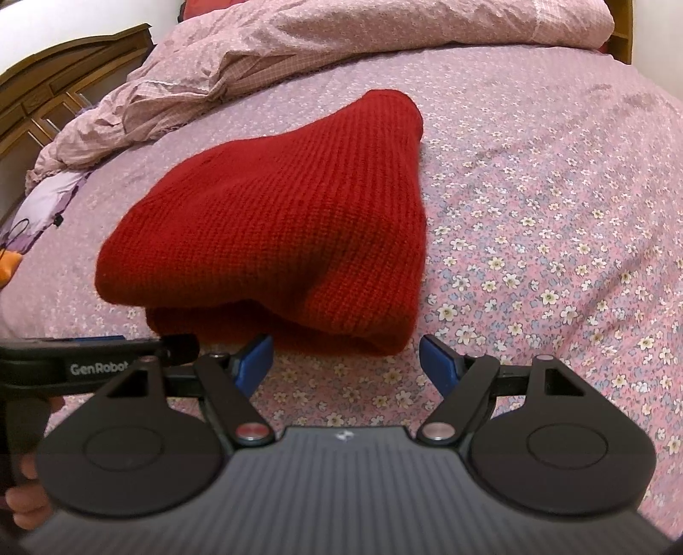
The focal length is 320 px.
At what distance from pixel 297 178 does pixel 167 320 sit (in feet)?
0.38

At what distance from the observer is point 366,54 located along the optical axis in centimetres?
60.8

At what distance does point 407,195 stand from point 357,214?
4.1 cm

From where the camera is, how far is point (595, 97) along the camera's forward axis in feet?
1.02

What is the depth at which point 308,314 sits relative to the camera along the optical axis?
148 mm

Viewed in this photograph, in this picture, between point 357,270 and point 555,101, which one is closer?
point 357,270

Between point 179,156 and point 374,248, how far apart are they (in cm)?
51.1

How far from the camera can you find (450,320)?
18.2cm

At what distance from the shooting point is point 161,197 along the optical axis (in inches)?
7.17

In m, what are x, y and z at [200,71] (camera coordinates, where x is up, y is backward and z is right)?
(0.464, -0.602, -0.351)

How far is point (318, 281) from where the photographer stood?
0.477 ft

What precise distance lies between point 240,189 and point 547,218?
219 millimetres

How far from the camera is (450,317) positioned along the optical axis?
0.18 metres

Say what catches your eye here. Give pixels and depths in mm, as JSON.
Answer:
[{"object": "rumpled pink quilt", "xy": [265, 56], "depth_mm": 561}]

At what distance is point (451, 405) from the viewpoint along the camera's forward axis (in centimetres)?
6.6

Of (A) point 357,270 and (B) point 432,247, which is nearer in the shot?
(A) point 357,270

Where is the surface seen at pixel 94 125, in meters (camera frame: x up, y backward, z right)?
(0.401, -0.632, -0.726)

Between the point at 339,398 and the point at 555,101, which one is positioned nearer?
the point at 339,398
